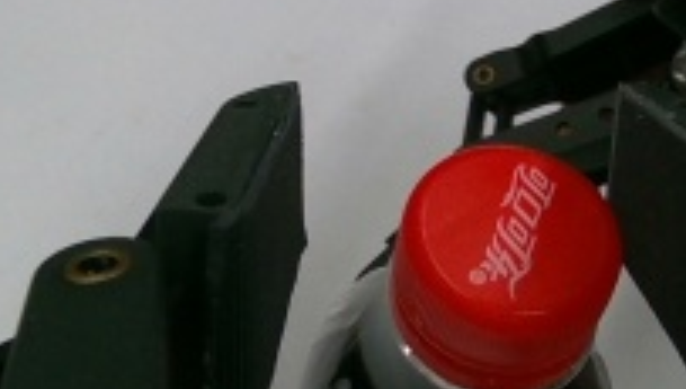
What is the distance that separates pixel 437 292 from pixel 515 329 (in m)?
0.012

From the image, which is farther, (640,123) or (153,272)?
(640,123)

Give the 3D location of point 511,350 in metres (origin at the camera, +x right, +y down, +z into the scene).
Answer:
(0.024, 0.022, 0.103)

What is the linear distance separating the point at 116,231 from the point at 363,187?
101 mm

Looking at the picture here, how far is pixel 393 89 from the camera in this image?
13.85 inches

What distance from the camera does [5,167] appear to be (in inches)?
11.95

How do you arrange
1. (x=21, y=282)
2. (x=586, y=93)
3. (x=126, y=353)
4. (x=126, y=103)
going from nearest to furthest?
(x=126, y=353) < (x=586, y=93) < (x=21, y=282) < (x=126, y=103)

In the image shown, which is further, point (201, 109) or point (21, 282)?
point (201, 109)

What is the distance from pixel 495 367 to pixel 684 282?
3.1 cm

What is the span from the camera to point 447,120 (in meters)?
0.347

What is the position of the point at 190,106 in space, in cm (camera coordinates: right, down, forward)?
(-6.7, -4.0, 33.2)

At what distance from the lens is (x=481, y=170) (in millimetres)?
112

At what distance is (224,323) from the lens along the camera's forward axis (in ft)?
0.272

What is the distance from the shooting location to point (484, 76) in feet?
0.603

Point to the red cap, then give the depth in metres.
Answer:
[508,265], 0.103 metres

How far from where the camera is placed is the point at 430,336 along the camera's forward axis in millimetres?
109

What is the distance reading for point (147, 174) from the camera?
31.1 cm

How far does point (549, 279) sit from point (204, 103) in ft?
0.832
